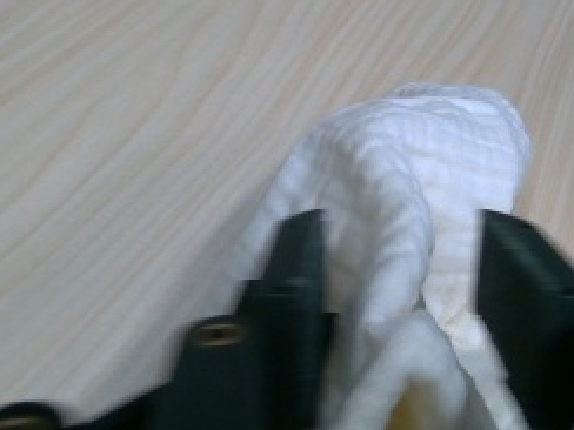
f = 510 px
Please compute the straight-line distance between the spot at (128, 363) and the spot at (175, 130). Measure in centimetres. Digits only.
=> 9.3
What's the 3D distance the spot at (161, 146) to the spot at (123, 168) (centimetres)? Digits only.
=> 1.6
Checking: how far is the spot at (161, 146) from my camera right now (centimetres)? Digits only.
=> 20.8
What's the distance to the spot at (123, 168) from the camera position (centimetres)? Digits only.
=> 20.2
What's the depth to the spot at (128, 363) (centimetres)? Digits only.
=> 16.4
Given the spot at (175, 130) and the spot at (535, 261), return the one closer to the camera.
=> spot at (535, 261)
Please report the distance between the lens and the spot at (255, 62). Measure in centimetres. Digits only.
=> 23.7
